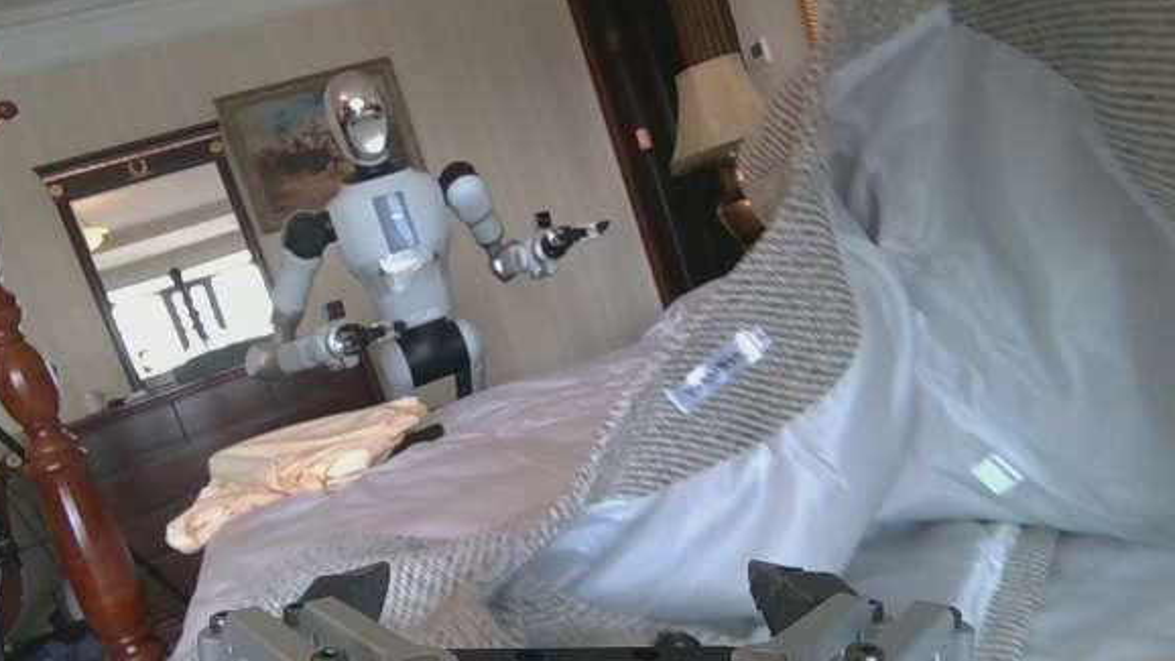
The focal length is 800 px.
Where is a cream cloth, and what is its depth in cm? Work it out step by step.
Location: (324, 454)
Edges: (188, 509), (422, 405)
Apparent size = √((422 - 188)² + (509 - 405)²) = 256 px
True size ≈ 46.1 cm
Depth = focal length · true size / apparent size = 800 · 46.1 / 256 = 144.1 cm
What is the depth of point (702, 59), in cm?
311.2
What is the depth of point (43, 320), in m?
3.27
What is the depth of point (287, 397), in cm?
319.3
